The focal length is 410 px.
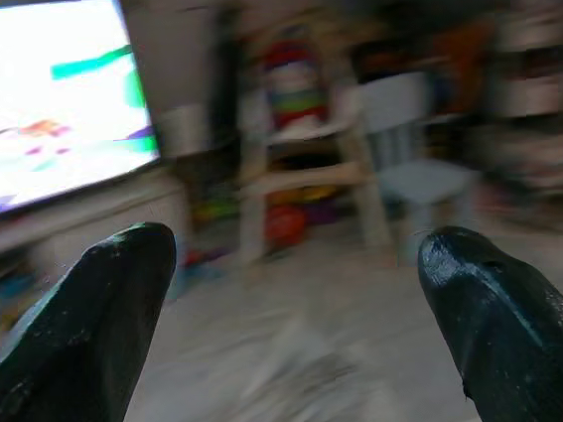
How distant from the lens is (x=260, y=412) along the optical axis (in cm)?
101.6

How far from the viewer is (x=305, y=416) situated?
998mm

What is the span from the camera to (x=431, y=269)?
0.315 ft

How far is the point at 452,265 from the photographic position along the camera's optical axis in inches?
3.33

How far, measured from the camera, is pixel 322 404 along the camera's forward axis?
3.344ft

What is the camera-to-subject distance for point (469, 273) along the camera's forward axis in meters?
0.079

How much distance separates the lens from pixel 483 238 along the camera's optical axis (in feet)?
0.322

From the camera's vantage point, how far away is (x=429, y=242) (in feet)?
0.336

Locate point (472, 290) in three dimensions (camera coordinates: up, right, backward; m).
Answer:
(-0.015, 0.036, -0.077)

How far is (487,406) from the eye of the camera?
74mm
